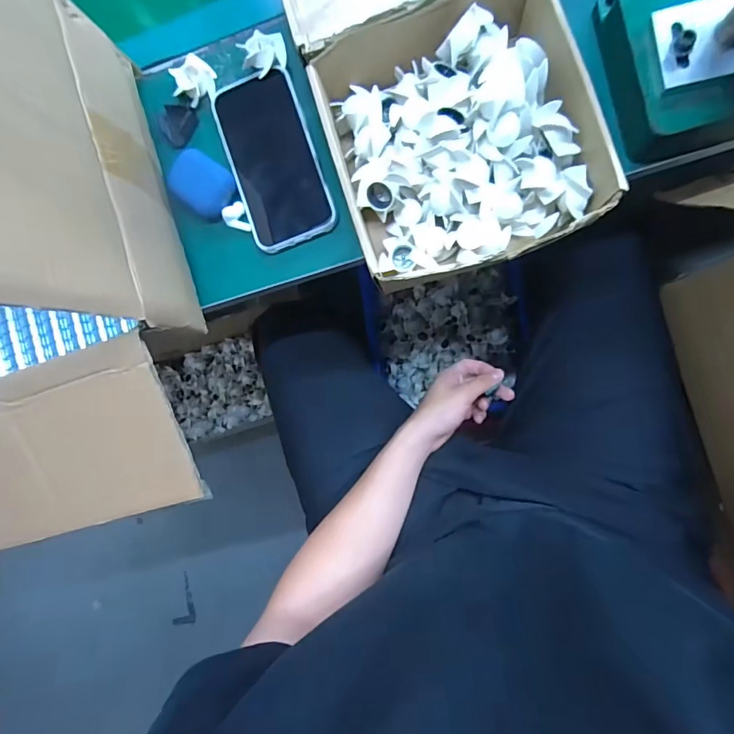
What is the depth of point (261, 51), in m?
0.414
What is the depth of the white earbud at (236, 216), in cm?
43.3
